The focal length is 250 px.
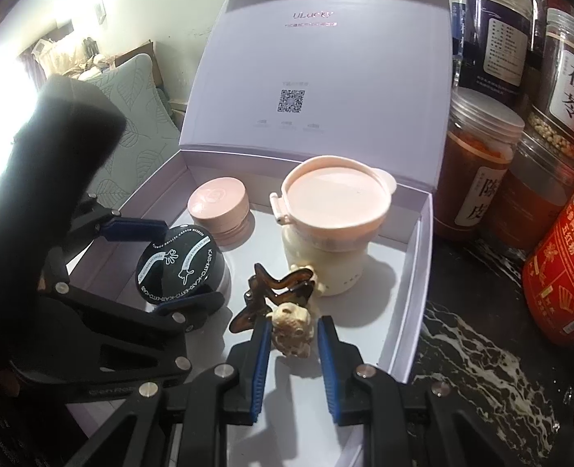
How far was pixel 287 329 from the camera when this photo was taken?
0.365 ft

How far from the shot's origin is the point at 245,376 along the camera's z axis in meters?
0.077

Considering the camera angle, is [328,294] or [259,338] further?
[328,294]

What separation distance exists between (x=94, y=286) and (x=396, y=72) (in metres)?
0.282

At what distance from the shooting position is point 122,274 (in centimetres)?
18.8

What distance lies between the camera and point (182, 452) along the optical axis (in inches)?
1.58

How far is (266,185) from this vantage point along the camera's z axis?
20.8 centimetres

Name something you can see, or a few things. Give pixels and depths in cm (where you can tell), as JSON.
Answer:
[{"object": "pink cap", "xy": [332, 228], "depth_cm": 11.1}, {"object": "box lid", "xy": [316, 69], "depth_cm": 15.8}, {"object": "black KATO powder jar", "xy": [181, 269], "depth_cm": 15.7}, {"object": "dark marble counter", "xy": [471, 363], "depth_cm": 12.0}, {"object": "open lilac gift box", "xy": [418, 261]}, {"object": "pink compact", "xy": [219, 205], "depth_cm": 19.0}]

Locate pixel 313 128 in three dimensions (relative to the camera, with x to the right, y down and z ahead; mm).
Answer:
(18, -75, 167)

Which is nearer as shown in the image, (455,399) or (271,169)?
(455,399)

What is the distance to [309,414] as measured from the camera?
11.8cm

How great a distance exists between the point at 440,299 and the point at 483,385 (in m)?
0.075

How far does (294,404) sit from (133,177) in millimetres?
800

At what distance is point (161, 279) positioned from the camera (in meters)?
0.153

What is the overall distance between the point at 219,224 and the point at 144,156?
27.65 inches

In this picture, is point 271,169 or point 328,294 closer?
point 328,294

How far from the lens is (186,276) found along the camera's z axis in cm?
15.2

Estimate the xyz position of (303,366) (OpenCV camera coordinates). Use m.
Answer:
(0.010, 0.081, 0.138)
